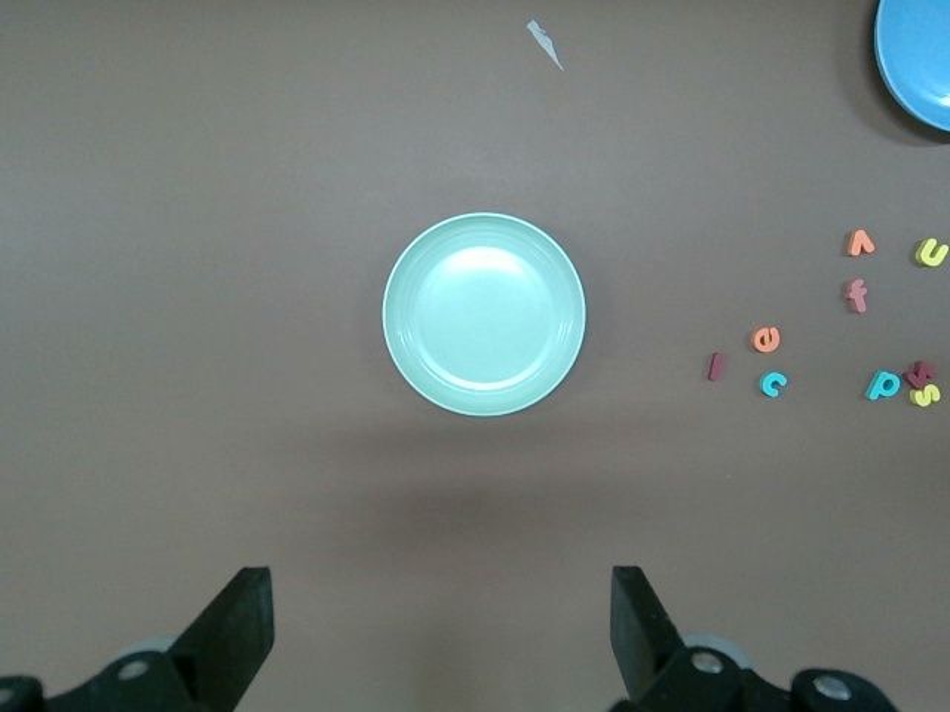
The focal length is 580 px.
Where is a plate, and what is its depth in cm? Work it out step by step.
Position in the image: (483, 300)
Edge pixels: (484, 214), (484, 416)
Apparent size = 416 - 214 = 202 px
Actual size ≈ 19.7 cm
Distance = focal length · actual size / apparent size = 580 · 19.7 / 202 = 56.6 cm
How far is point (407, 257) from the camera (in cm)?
55.5
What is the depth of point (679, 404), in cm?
59.3
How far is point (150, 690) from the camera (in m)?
0.098
